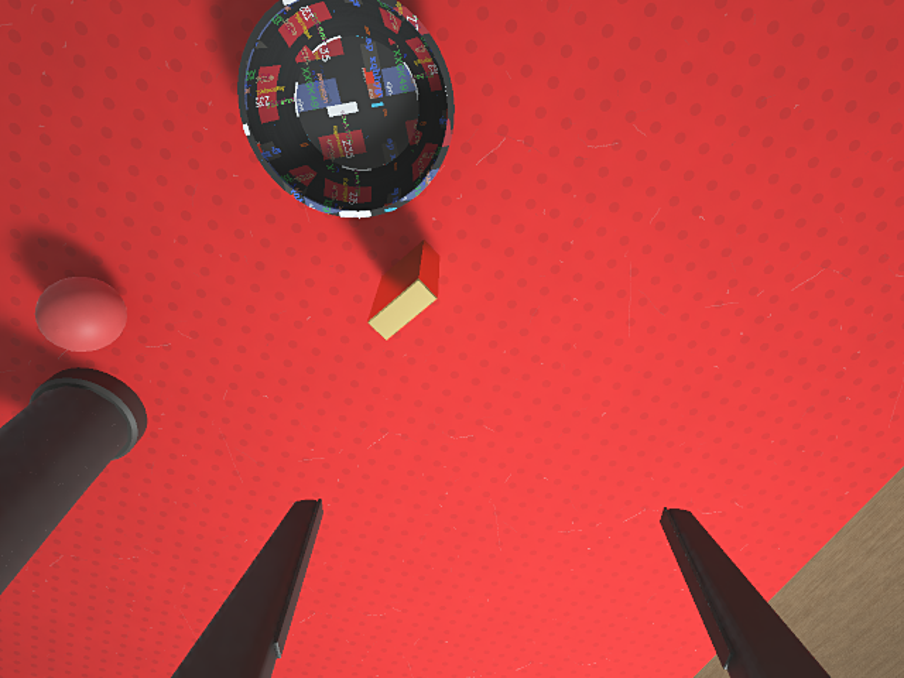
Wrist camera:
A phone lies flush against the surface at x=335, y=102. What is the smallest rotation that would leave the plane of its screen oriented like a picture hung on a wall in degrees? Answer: 90°
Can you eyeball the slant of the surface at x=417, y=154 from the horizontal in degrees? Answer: 56°
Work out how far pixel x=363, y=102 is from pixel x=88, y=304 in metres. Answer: 0.244 m
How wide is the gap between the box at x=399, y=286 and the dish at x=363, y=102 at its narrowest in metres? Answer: 0.037 m
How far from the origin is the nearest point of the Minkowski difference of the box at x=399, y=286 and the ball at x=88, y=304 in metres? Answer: 0.197 m
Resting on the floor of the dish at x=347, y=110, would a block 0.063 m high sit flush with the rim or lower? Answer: no
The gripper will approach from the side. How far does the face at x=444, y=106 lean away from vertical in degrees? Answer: 18°
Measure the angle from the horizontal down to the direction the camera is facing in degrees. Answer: 63°
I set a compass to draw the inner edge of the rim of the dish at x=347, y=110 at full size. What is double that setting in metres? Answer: 0.122 m
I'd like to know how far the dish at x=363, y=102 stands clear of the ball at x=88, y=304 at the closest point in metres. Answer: 0.166 m
